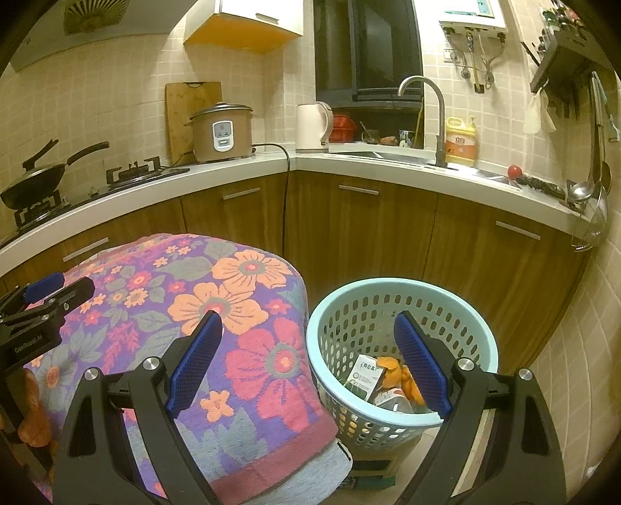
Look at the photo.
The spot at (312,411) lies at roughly 164 millimeters from the camera.
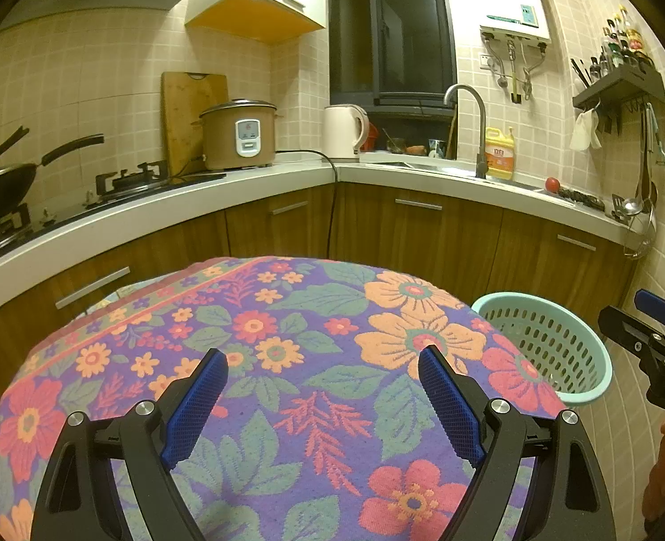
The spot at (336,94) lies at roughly 1361 millimeters from the camera.
